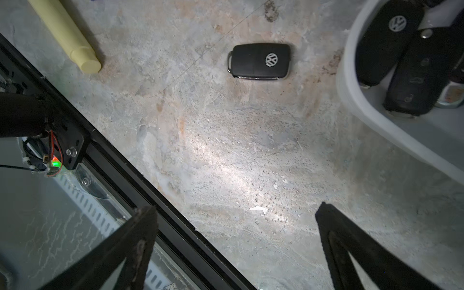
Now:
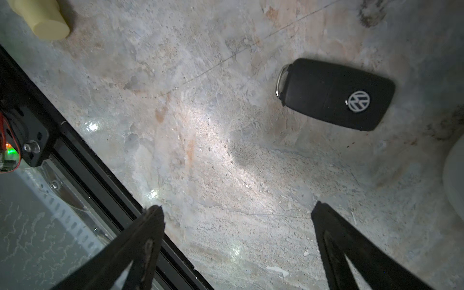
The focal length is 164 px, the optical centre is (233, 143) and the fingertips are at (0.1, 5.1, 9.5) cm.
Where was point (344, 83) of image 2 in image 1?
[260, 51]
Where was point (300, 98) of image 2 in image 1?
[240, 67]
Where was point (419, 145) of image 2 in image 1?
[322, 81]
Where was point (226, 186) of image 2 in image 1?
[209, 147]
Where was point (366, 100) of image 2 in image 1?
[275, 57]
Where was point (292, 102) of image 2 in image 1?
[236, 71]
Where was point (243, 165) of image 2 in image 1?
[218, 126]
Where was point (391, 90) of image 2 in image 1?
[288, 49]
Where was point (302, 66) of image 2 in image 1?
[237, 50]
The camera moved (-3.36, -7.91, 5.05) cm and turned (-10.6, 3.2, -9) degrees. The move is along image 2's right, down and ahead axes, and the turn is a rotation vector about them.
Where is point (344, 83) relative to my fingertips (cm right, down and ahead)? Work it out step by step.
Match in image 1: (260, 51)
Lens distortion: small
Corrected for the turn = (260, 51) rotated by (10.6, -3.2, 9) degrees = (272, 13)
Disparity in x = 272 - 344 = -72 px
Pixels from centre = 272 - 233 = 39 px
Depth = (focal length * move right - pixels from centre * move ahead) / disparity = (164 * (-3.36) - 39 * 5.05) / (-72) = (-551.04 - 196.95) / (-72) = -747.99 / (-72) = 10.4 cm
Right of the camera ~ 7.0 cm
Down from the camera ~ -3.6 cm
From the fingertips = (right, down, depth) - fingertips = (7.0, -3.6, 10.4) - (0.1, 5.1, 9.5) = (6.9, -8.7, 0.9) cm
Between the fingers? no
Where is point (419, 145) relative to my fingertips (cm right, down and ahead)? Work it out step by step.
Match in image 1: (322, 81)
Lens distortion: small
Corrected for the turn = (322, 81) rotated by (10.6, -3.2, 9) degrees = (329, 62)
Disparity in x = 329 - 419 = -90 px
Pixels from centre = 329 - 233 = 96 px
Depth = (focal length * move right - pixels from centre * move ahead) / disparity = (164 * (-3.36) - 96 * 5.05) / (-90) = (-551.04 - 484.8) / (-90) = -1035.84 / (-90) = 11.5 cm
Right of the camera = (x - centre x) * depth / focal length = (419 - 233) * 11.5 / 164 = 13.0 cm
Down from the camera = (y - centre y) * depth / focal length = (145 - 143) * 11.5 / 164 = 0.1 cm
From the fingertips = (right, down, depth) - fingertips = (13.0, 0.1, 11.5) - (0.1, 5.1, 9.5) = (12.9, -5.0, 2.0) cm
Between the fingers? no
